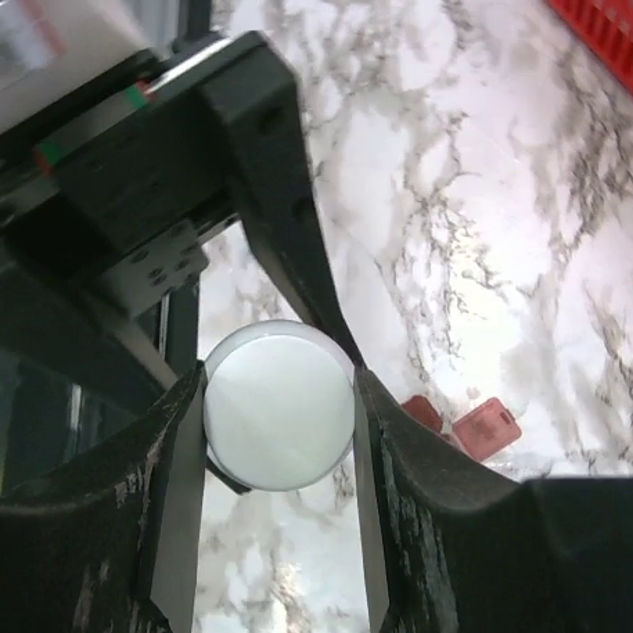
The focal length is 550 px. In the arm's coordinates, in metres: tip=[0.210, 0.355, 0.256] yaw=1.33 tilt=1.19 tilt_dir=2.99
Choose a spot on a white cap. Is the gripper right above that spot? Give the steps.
White cap: at (279, 398)
Where the gripper would land: (283, 382)
Error right in the image ≈ 0.003 m
Error up in the image ≈ -0.007 m
Image right, in the arm's axes = (cos(yaw), sin(yaw)) = (cos(1.33), sin(1.33)) = (0.238, 0.971)
Image up, in the arm's axes = (-sin(yaw), cos(yaw)) = (-0.971, 0.238)
Move = error right × image right + error up × image up = 0.003 × (0.238, 0.971) + (-0.007) × (-0.971, 0.238) = (0.008, 0.001) m
New position = tip + move = (0.210, 0.355) + (0.008, 0.001) = (0.218, 0.356) m
Length of the move = √(0.008² + 0.001²) = 0.008 m
Lined up (within 0.02 m)? 0.008 < 0.02, so yes
